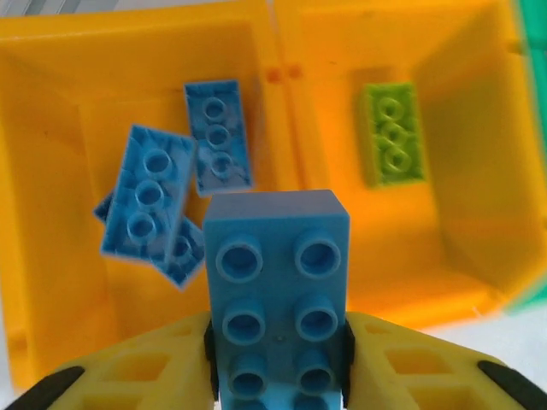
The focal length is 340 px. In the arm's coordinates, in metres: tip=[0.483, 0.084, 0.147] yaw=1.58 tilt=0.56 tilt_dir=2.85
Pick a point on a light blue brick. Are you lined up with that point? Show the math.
Light blue brick: pixel (145, 215)
Going straight down, the gripper lands at: (279, 329)
Error right in the image ≈ -0.052 m
Error up in the image ≈ 0.036 m
Image right, in the arm's axes = (cos(yaw), sin(yaw)) = (cos(1.58), sin(1.58)) = (-0.009, 1.000)
Image up, in the arm's axes = (-sin(yaw), cos(yaw)) = (-1.000, -0.009)
Move = error right * image right + error up * image up = -0.052 * (-0.009, 1.000) + 0.036 * (-1.000, -0.009) = (-0.036, -0.052) m
New position = tip + move = (0.483, 0.084) + (-0.036, -0.052) = (0.447, 0.032) m
Length of the move = sqrt((-0.036)^2 + (-0.052)^2) = 0.063 m
Lined up (within 0.02 m)? 0.063 >= 0.02, so no
